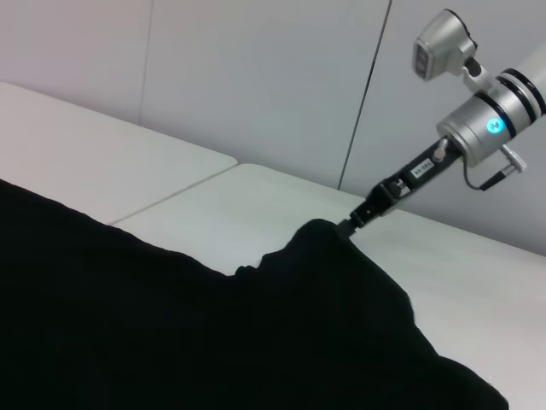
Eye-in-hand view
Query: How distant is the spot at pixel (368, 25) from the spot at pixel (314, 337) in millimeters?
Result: Approximately 515 mm.
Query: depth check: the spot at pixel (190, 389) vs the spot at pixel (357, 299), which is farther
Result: The spot at pixel (357, 299) is the farther one.
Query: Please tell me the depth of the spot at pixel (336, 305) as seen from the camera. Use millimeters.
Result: That's 471 mm.
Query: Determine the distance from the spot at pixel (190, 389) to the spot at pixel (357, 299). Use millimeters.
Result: It's about 198 mm.
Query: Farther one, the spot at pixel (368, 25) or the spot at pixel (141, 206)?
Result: The spot at pixel (368, 25) lies farther out.
